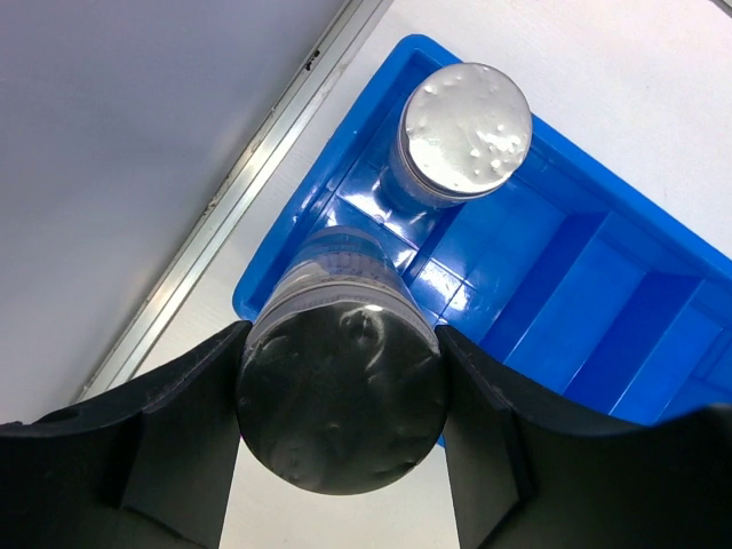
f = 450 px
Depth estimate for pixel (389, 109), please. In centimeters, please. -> I'd say 30.7 centimeters.
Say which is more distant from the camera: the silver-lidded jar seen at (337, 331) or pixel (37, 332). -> Pixel (37, 332) is further.
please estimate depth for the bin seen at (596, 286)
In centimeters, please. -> It's about 35.6 centimeters away.
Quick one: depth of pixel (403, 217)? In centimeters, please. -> 34.6 centimeters or so.
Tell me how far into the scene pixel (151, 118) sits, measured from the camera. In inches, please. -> Maybe 8.9 inches.
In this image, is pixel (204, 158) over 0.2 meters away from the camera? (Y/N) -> Y
